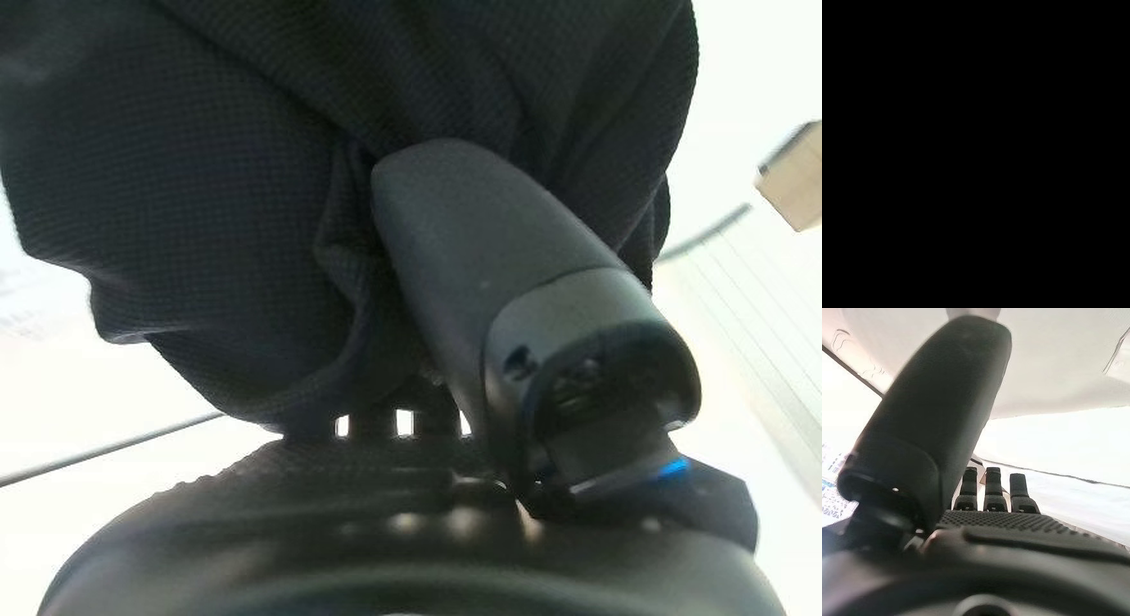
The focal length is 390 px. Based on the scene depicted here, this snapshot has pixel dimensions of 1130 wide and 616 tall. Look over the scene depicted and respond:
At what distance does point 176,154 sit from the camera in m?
0.073

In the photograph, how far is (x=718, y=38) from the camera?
534mm
